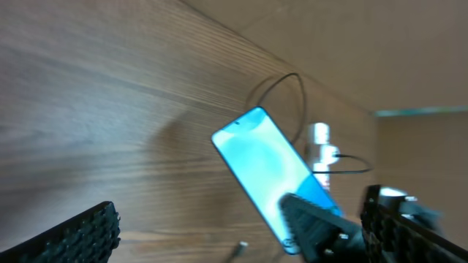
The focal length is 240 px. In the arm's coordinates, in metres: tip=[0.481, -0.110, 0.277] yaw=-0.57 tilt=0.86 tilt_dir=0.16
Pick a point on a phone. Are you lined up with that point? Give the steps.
Phone: pixel (270, 170)
Going straight down, the gripper lands at: (91, 169)
Offset right in the image ≈ 0.145 m
Offset up in the image ≈ 0.003 m
Image right, in the arm's axes = (cos(yaw), sin(yaw)) = (cos(-0.57), sin(-0.57)) = (0.842, -0.540)
Image up, in the arm's axes = (-sin(yaw), cos(yaw)) = (0.540, 0.842)
Move = offset right * image right + offset up * image up = 0.145 * (0.842, -0.540) + 0.003 * (0.540, 0.842) = (0.124, -0.076) m
Target = tip + move = (0.481, -0.110) + (0.124, -0.076) = (0.605, -0.186) m
Distance to move = sqrt(0.124^2 + (-0.076)^2) = 0.145 m
Lined up (within 0.02 m)? 0.145 >= 0.02, so no
